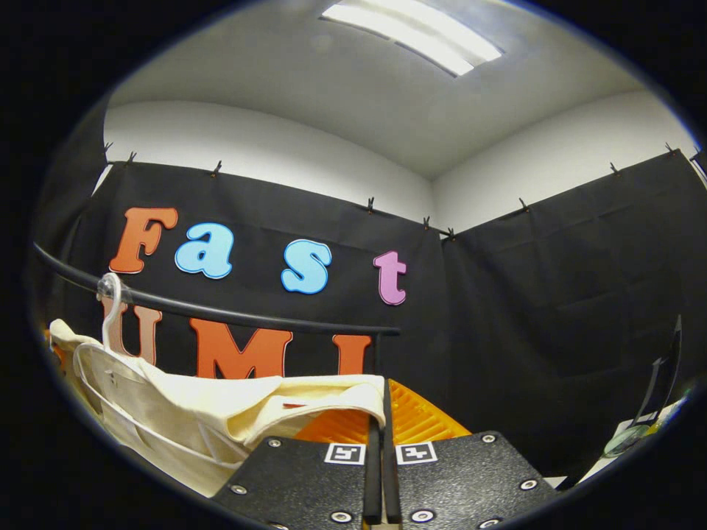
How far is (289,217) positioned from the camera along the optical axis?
107.3 cm

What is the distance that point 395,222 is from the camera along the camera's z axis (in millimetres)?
1375

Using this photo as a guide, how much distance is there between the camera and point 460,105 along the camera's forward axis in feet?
4.87

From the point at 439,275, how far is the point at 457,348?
0.50m

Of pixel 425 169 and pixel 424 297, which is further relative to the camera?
pixel 425 169

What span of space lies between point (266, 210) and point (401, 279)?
77.0cm

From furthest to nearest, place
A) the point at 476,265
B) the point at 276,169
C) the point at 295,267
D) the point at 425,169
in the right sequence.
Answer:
the point at 425,169 > the point at 276,169 > the point at 476,265 > the point at 295,267

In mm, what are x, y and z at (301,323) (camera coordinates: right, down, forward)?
(-77, 96, 329)

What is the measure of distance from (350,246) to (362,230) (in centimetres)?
14.9

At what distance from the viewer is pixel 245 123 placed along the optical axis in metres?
1.51

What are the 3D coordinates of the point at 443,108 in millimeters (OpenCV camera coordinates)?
(767, -1630, 1581)

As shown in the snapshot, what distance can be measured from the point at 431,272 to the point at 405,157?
5.845 ft

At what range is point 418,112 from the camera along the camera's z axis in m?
1.70

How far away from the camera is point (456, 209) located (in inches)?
80.75

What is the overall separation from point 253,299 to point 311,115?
2078 mm

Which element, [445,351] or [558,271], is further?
[445,351]

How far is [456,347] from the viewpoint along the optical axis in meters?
1.08

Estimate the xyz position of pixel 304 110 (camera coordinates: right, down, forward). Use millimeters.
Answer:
(-518, -1688, 1794)

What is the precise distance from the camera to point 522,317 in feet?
2.79

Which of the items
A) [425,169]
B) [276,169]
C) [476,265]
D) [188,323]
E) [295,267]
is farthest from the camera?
[425,169]

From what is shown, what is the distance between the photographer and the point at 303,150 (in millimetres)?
1834

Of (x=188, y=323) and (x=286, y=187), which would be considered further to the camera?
(x=286, y=187)

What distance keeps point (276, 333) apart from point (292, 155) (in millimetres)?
1663
